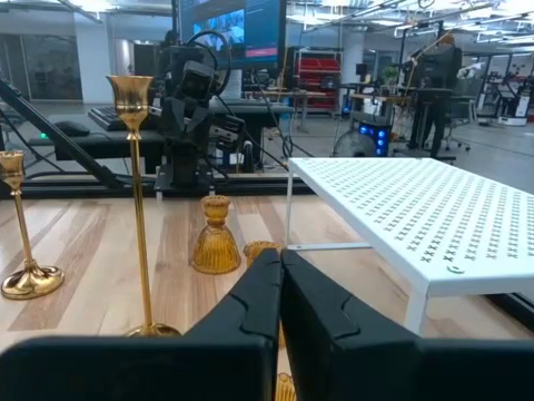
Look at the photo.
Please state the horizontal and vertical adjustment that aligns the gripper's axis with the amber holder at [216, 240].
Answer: 4.9 centimetres left, 15.8 centimetres down
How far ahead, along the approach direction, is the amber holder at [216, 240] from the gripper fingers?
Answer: Roughly 33.2 centimetres
